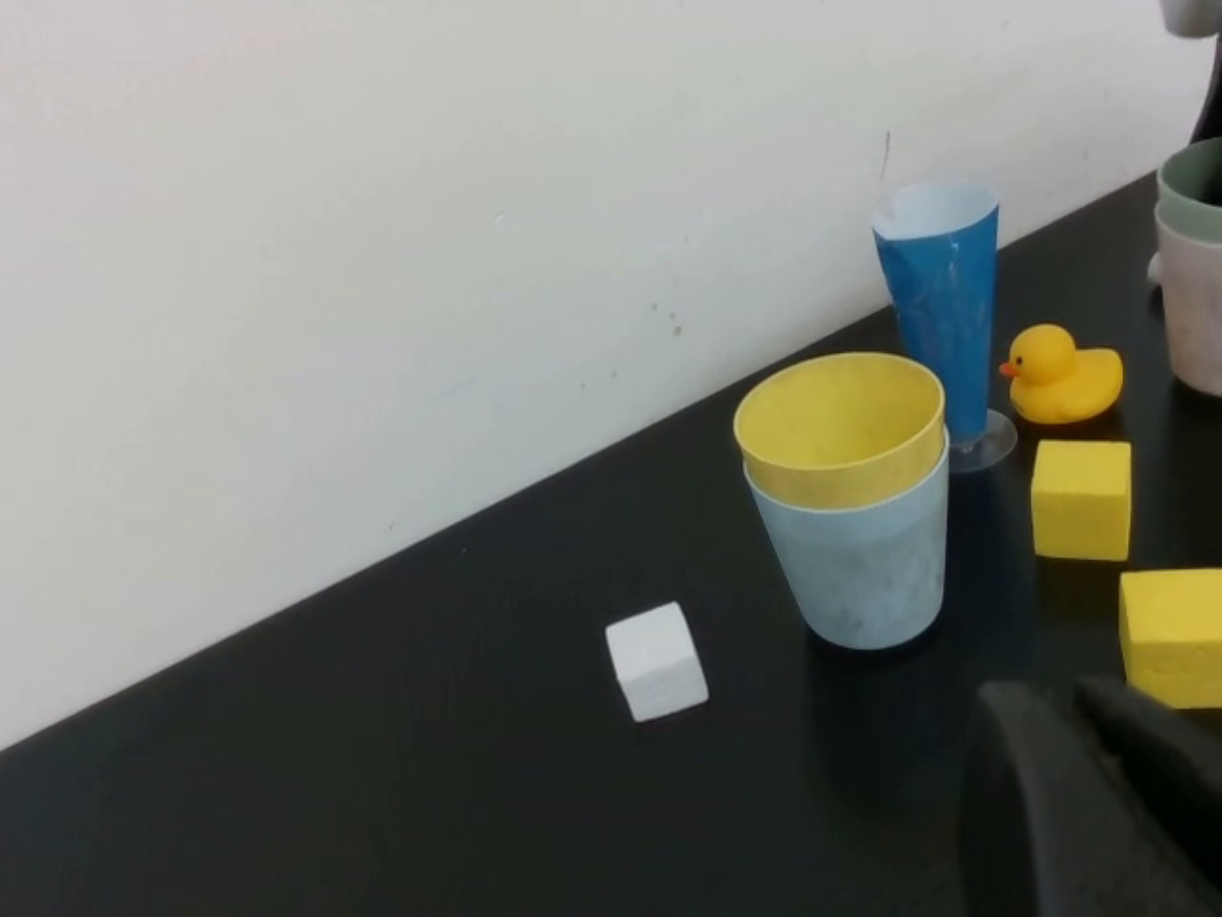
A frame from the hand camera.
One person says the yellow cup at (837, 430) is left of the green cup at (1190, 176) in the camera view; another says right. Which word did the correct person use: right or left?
left
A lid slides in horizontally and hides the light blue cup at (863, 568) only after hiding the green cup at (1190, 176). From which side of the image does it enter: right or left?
right
